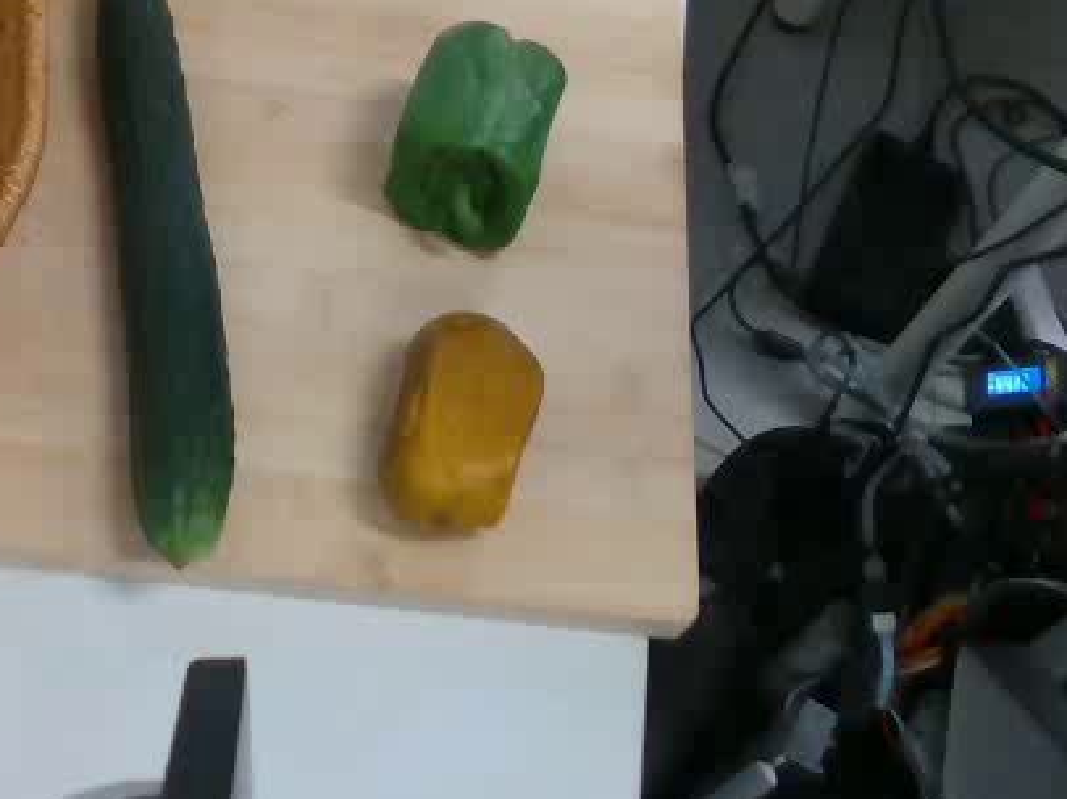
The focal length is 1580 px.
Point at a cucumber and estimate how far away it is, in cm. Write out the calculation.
Position in the image: (166, 229)
Endpoints: (113, 231), (207, 223)
Span in pixels = √((207 - 113)² + (231 - 223)²) = 94 px
True span ≈ 3.9 cm
Distance = focal length · true span / span in pixels = 1580 · 3.9 / 94 = 65.6 cm
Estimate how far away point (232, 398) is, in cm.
64.7
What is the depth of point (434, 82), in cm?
66.0
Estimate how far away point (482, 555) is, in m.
0.635
